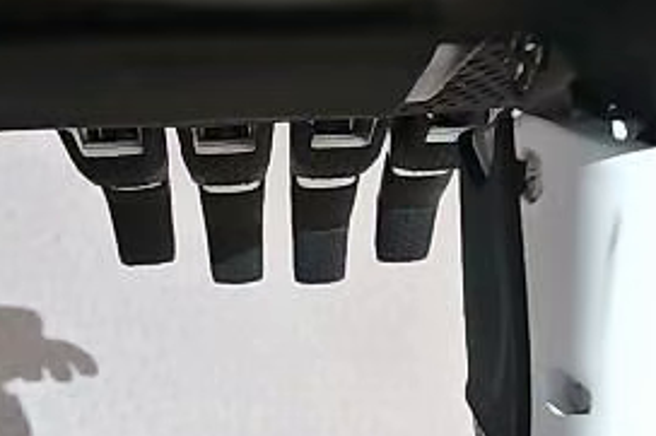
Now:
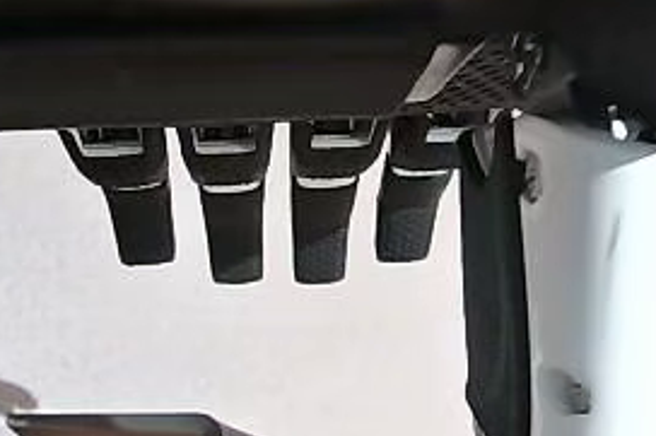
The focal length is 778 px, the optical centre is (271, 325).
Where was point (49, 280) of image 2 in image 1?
[148, 369]
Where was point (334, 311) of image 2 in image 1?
[435, 413]
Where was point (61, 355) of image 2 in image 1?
out of view
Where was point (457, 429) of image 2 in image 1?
out of view
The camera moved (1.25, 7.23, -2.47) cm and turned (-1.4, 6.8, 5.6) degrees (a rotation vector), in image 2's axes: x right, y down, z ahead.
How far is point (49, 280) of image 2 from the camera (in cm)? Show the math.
In image 1: (148, 369)
Lens distortion: small
Without the rotation = (148, 369) rotated by (1.4, -6.8, -5.6) degrees = (56, 368)
Disparity in y = 368 - 280 = 88 px
Pixels from centre = 368 - 325 = 43 px
Depth = (focal length * move down - pixels from centre * move ahead) / disparity = (778 * 7.23 - 43 * (-2.47)) / 88 = (5624.94 - (-106.21)) / 88 = 5731.15 / 88 = 65.1 cm
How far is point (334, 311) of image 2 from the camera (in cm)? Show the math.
In image 1: (435, 413)
Lens distortion: small
Without the rotation = (435, 413) rotated by (1.4, -6.8, -5.6) degrees = (347, 381)
Disparity in y = 381 - 311 = 70 px
Pixels from centre = 381 - 325 = 56 px
Depth = (focal length * move down - pixels from centre * move ahead) / disparity = (778 * 7.23 - 56 * (-2.47)) / 70 = (5624.94 - (-138.32)) / 70 = 5763.26 / 70 = 82.3 cm
